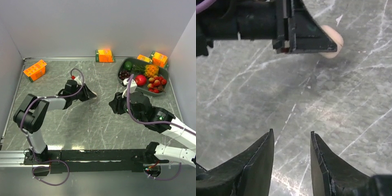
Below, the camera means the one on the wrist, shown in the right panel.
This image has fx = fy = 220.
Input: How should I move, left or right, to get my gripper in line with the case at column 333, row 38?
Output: Right.
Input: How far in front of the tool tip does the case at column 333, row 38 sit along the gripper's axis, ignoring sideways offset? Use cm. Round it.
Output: 25 cm.
